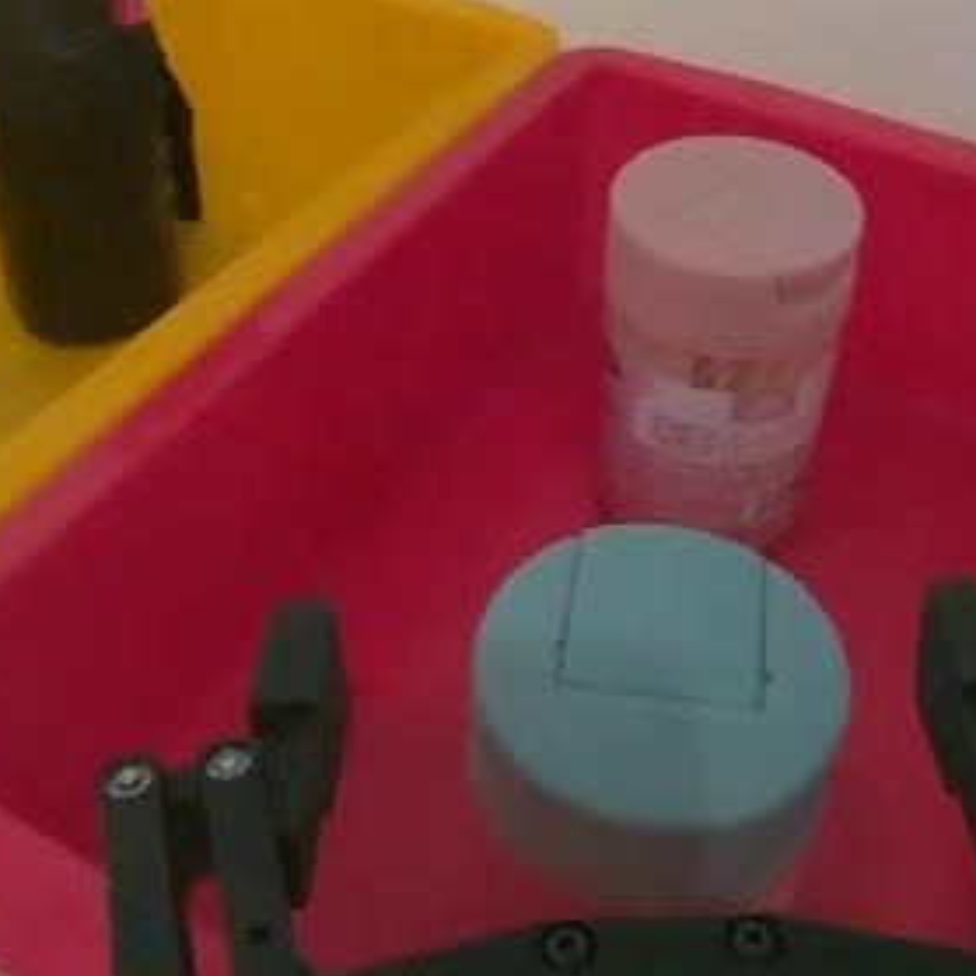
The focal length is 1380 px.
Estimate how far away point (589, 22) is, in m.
0.452
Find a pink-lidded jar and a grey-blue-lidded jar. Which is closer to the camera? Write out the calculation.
Pink-lidded jar: at (729, 271), depth ≈ 25.4 cm
Grey-blue-lidded jar: at (659, 680), depth ≈ 17.8 cm
Comparison: 17.8 < 25.4
Answer: grey-blue-lidded jar
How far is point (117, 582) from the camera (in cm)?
23.1
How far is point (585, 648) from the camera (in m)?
0.181
